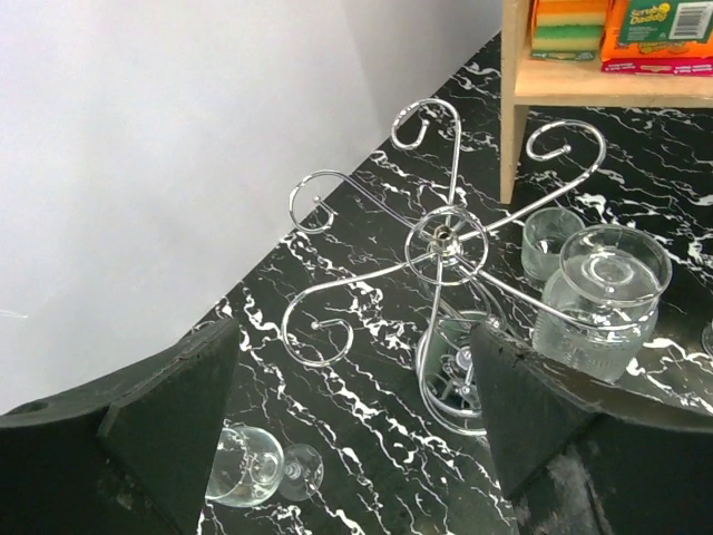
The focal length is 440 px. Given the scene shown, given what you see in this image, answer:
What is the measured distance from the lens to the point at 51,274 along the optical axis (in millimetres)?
507

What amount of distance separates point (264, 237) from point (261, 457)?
384 mm

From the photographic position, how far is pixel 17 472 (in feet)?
0.177

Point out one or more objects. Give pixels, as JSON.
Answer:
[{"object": "stemmed glass", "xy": [247, 469]}]

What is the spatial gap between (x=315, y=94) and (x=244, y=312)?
35.9 centimetres

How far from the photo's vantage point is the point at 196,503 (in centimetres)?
11.0

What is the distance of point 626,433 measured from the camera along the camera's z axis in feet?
0.204

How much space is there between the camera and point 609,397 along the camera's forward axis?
3.17 inches

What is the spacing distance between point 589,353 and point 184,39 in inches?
19.25

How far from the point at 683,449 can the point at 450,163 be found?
722 millimetres

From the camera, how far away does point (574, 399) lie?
7.9cm

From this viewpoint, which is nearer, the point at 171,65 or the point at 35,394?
the point at 171,65

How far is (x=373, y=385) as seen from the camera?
60.2cm

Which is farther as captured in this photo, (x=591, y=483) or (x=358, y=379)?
(x=358, y=379)

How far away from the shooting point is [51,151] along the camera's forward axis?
1.429 feet

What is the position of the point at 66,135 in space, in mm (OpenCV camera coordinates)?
(-297, -138, 437)

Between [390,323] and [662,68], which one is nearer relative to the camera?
[662,68]

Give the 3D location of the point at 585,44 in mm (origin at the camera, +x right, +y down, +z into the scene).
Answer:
(251, -251, 474)
